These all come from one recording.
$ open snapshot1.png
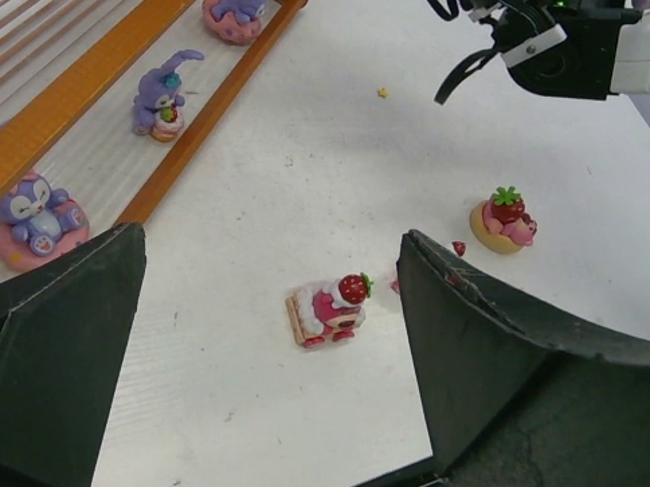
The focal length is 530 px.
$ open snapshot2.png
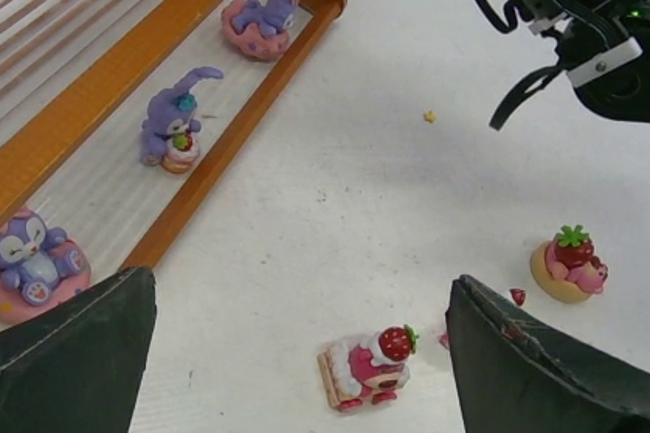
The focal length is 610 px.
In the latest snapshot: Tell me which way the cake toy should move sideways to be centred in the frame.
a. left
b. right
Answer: a
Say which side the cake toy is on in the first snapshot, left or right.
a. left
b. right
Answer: b
